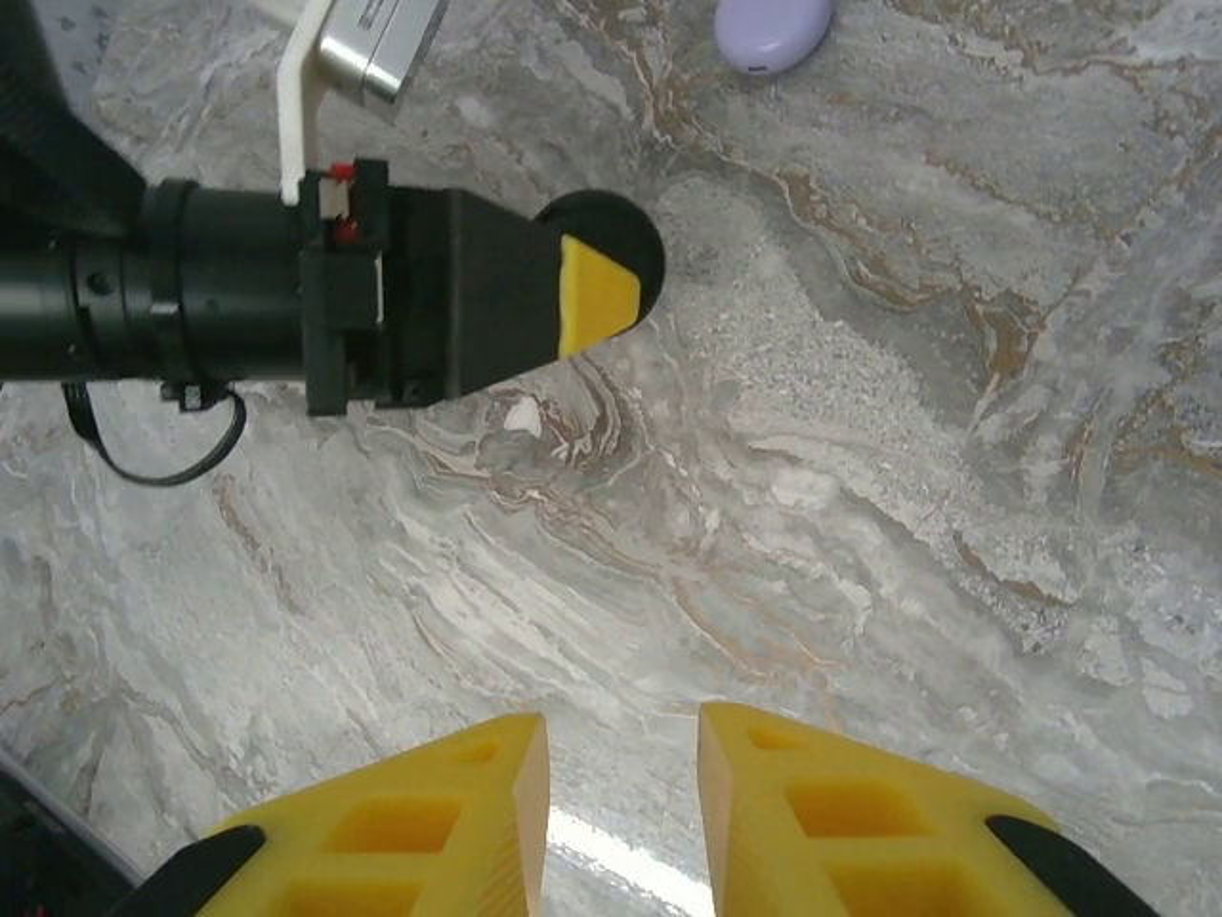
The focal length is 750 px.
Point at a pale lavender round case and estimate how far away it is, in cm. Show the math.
Location: (766, 37)
Edges: (716, 37), (821, 37)
Size in pixels = 821 − 716 = 105 px
Physical size ≈ 4.4 cm
Distance = focal length × physical size ÷ size in pixels = 750 × 4.4 ÷ 105 = 31.4 cm
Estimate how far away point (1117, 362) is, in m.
0.239
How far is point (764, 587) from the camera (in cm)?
27.9
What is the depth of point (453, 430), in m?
0.365
